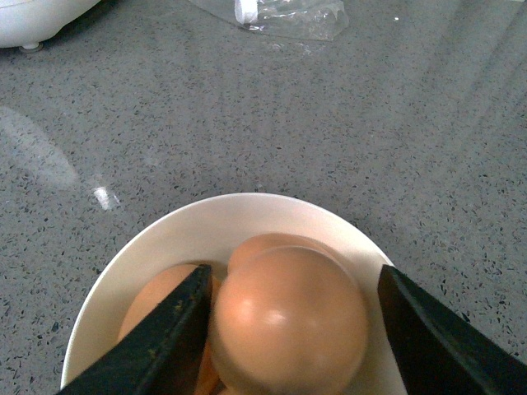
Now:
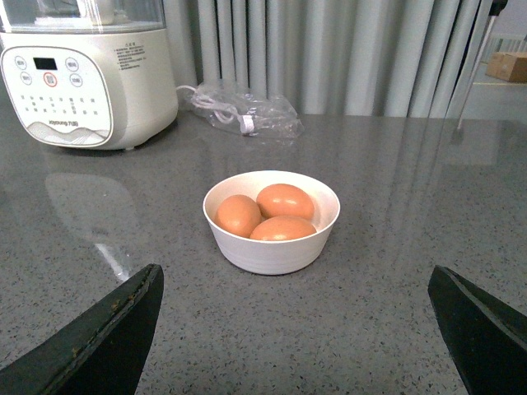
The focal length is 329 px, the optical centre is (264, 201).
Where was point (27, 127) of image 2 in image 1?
out of view
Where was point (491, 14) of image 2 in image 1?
out of view
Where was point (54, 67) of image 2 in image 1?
out of view
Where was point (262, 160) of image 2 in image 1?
[264, 93]
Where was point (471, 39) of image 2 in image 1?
out of view
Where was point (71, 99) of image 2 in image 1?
out of view
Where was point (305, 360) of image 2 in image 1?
out of view
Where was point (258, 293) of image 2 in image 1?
out of view
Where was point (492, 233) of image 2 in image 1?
out of view
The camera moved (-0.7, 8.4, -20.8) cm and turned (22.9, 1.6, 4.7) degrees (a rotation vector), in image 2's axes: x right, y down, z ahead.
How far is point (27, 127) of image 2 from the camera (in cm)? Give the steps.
In image 1: out of view, so can't triangulate
Depth by eye ~ 46.6 cm
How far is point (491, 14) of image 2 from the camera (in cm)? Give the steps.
In image 1: out of view, so can't triangulate
Depth by eye ~ 58.8 cm
